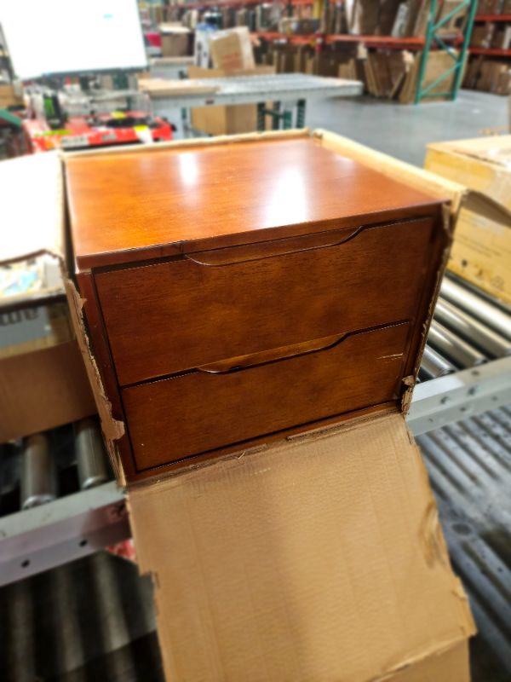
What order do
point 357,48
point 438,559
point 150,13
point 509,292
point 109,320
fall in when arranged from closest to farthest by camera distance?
point 109,320
point 438,559
point 509,292
point 357,48
point 150,13

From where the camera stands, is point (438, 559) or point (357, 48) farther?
point (357, 48)

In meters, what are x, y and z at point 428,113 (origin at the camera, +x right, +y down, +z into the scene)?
(1.88, -2.46, 5.07)

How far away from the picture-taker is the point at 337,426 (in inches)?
28.2

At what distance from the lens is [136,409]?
22.3 inches

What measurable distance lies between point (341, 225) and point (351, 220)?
1 centimetres

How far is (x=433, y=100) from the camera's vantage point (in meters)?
5.72

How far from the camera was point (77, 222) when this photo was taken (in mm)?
530

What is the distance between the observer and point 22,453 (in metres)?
0.77

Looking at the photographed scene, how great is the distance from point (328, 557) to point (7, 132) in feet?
8.26

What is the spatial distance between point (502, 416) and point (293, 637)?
1.12 m

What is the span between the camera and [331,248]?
1.74 ft

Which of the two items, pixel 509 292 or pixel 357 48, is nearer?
pixel 509 292

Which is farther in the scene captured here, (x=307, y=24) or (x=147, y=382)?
(x=307, y=24)

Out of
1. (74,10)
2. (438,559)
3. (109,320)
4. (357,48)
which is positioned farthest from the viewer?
(357,48)

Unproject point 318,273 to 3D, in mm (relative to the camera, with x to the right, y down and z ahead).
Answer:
(72, -78, 541)

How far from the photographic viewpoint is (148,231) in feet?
1.63

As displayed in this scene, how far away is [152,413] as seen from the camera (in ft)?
1.90

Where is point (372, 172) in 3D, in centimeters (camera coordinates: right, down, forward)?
(16, -24, 66)

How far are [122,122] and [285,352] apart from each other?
1486 mm

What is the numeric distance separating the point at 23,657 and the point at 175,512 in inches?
25.5

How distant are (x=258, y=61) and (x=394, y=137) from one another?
4548 mm

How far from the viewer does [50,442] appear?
0.80 metres
